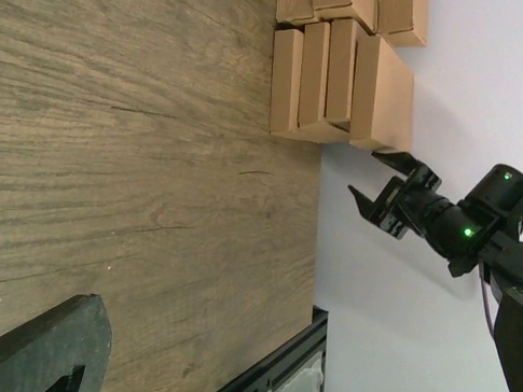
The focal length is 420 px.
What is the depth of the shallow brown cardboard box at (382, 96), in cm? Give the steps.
Real span ≈ 14.1 cm
Edge pixels: (379, 148), (386, 41)
Apparent span = √((386 − 379)² + (148 − 41)²) = 107 px
Distance from the camera = focal length × real span / apparent span = 420 × 14.1 / 107 = 55.3 cm
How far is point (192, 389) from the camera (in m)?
0.439
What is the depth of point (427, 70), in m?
0.695
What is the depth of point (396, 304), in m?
0.712
